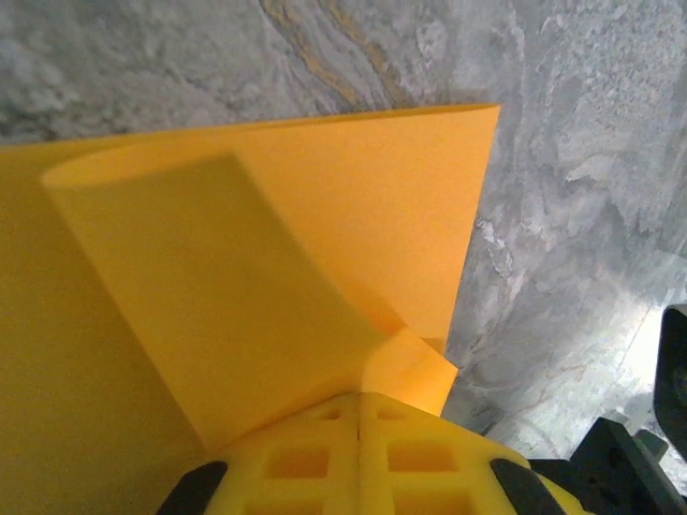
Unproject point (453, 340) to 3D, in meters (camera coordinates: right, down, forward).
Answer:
(0.028, 0.022, 0.112)

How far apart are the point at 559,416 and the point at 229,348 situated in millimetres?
235

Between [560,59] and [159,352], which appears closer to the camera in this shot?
[159,352]

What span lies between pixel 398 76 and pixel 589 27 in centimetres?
5.8

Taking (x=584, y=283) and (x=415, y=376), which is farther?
(x=584, y=283)

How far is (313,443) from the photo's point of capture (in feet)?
0.23

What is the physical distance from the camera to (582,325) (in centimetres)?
18.7

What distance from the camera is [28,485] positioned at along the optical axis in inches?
2.21

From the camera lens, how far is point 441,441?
69 millimetres

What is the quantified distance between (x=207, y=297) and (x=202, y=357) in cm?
1.1

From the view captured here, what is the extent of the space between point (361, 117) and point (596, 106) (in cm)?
8.1

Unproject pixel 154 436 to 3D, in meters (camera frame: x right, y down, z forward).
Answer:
(-0.031, 0.029, 0.067)

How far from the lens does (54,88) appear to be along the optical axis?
39mm

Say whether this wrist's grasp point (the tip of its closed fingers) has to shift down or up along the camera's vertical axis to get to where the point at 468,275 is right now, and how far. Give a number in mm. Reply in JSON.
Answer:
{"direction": "up", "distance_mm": 31}

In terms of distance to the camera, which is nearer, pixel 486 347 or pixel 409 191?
pixel 409 191

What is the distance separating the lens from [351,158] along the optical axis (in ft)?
0.21

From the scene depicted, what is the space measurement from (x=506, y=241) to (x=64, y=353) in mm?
96

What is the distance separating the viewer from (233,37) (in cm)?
4.7

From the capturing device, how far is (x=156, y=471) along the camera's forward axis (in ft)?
0.23

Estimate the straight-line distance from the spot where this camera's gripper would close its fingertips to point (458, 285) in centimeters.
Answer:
3.9

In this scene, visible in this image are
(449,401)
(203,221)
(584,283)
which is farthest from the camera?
(584,283)

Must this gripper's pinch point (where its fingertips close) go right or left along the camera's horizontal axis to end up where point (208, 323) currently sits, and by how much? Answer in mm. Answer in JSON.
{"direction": "left", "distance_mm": 23}

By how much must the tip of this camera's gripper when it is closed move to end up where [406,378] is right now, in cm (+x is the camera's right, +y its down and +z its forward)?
(1.2, -0.7, 0.7)

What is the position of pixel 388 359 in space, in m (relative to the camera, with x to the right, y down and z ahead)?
(0.009, 0.022, 0.092)

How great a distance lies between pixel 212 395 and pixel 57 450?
0.02 meters

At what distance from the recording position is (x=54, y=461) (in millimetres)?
58

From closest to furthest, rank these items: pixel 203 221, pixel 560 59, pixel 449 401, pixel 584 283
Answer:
pixel 203 221
pixel 560 59
pixel 449 401
pixel 584 283
